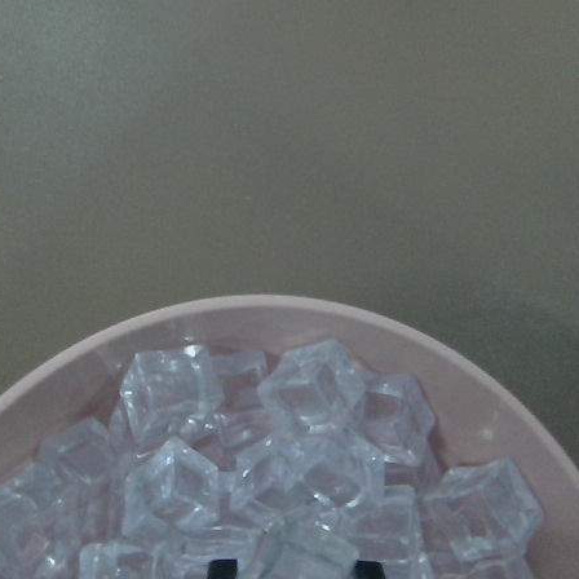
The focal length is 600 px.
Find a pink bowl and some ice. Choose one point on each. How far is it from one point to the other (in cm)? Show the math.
Pink bowl: pixel (486, 424), depth: about 19.7 cm
Ice: pixel (313, 388), depth: about 18.6 cm
Difference in the image plane: about 5.9 cm
Depth difference = 19.7 - 18.6 = 1.1 cm
Straight-line distance = sqrt(difference in the image plane^2 + depth difference^2) = sqrt(5.9^2 + 1.1^2) = 6.0 cm
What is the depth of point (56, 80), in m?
0.287
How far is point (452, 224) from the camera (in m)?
0.297
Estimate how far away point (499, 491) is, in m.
0.185
